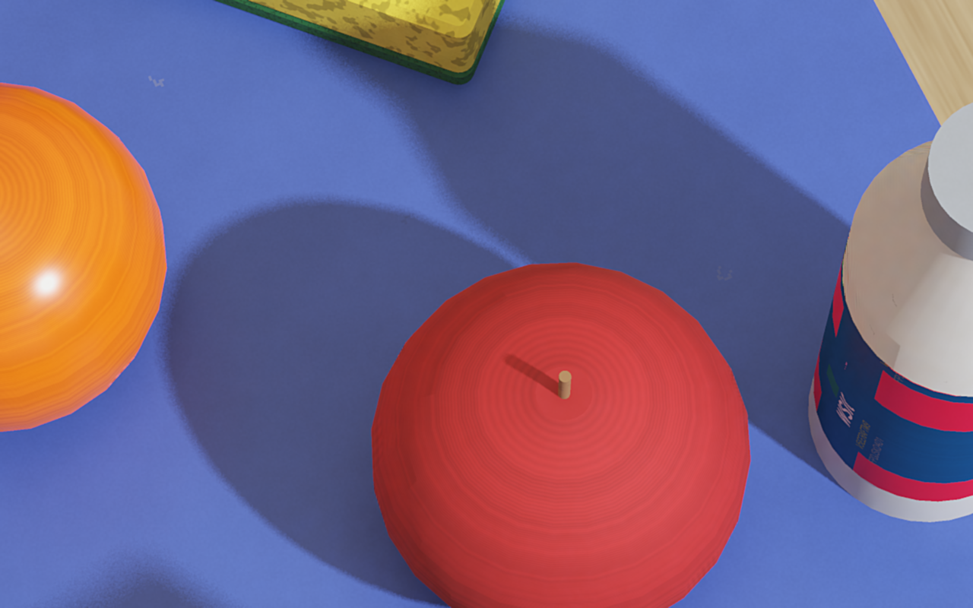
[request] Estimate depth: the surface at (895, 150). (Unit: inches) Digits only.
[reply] 33.2
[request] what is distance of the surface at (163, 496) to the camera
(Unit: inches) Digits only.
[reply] 32.0
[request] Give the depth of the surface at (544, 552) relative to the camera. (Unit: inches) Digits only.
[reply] 29.2
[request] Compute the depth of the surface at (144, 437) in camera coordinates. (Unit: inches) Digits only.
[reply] 32.2
